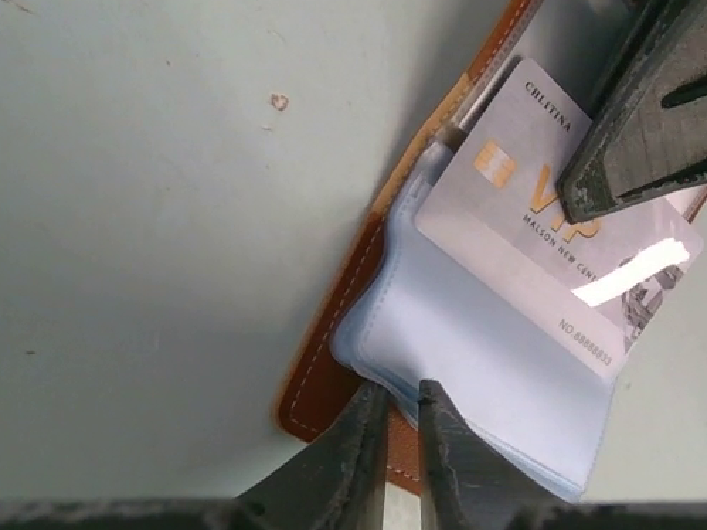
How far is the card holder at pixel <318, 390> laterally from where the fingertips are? Just about 2.0 centimetres left.
